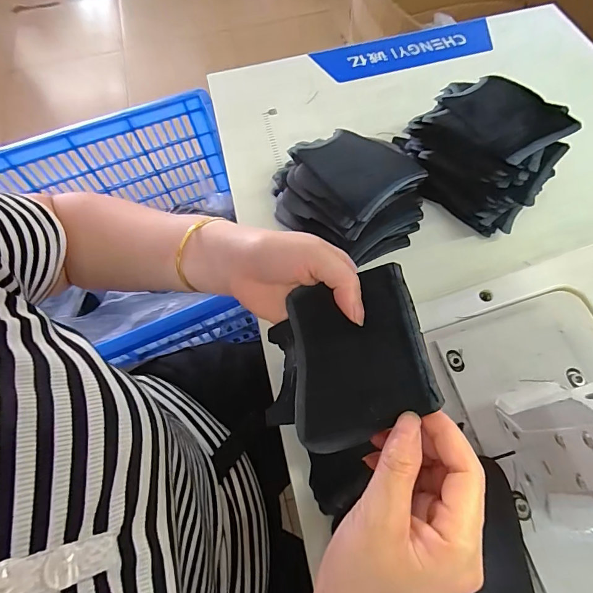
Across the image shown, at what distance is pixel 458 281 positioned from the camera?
38.0 cm

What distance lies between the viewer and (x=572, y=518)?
26.4cm

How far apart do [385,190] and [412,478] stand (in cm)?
25.4

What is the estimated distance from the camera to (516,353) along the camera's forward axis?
32.7 cm

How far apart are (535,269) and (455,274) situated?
7.3 cm

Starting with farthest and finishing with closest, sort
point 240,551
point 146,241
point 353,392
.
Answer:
point 240,551, point 146,241, point 353,392

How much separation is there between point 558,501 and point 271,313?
0.240m

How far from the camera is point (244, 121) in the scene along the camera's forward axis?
0.501 m

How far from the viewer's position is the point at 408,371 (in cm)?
23.5

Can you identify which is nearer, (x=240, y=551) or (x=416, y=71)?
(x=240, y=551)

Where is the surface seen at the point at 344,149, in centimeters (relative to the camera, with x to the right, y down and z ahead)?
(5.1, -15.5, 39.7)

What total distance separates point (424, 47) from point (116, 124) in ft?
1.868

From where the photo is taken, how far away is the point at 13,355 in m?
0.200

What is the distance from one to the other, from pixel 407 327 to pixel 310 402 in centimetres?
8.2

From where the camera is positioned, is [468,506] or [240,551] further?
[240,551]

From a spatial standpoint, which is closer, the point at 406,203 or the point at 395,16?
the point at 406,203

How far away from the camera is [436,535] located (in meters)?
0.191

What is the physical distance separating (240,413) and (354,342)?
0.256m

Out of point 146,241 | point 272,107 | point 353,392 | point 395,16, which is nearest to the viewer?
point 353,392

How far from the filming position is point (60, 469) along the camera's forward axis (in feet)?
0.642

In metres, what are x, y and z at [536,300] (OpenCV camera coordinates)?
(0.223, 0.003, 0.346)

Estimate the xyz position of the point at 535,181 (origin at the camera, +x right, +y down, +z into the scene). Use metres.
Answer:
(0.242, -0.117, 0.371)

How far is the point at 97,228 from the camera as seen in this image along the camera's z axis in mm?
355
